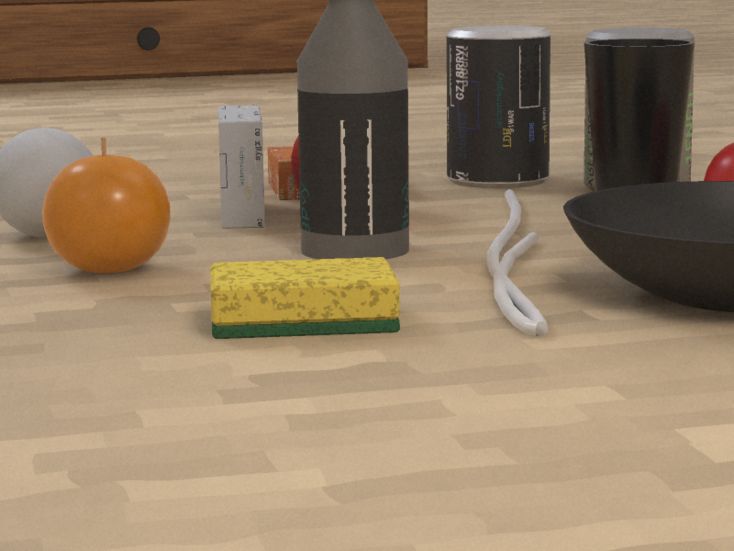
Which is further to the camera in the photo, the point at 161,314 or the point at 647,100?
the point at 647,100

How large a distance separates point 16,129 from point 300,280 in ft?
2.78

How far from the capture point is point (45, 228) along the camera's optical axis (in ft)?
2.98

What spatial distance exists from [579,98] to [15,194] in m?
0.89

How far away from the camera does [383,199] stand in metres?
0.94

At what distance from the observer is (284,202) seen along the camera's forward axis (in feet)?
3.75

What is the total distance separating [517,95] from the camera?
1.17m

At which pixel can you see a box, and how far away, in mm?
(241, 166), 1041 mm

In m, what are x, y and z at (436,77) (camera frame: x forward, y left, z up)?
(2.010, -0.083, 0.237)

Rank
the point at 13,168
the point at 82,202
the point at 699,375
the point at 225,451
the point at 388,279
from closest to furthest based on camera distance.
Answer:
the point at 225,451 → the point at 699,375 → the point at 388,279 → the point at 82,202 → the point at 13,168

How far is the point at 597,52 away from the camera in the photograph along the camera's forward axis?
3.309 ft

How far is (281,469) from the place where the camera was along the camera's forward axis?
58.9cm

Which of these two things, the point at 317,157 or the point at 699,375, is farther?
the point at 317,157

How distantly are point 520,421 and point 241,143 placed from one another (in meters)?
0.44

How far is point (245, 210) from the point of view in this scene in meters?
1.05

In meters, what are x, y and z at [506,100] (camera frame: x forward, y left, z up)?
(1.172, -0.098, 0.122)

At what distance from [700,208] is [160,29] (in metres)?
1.22

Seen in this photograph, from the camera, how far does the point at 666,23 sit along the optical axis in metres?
2.94
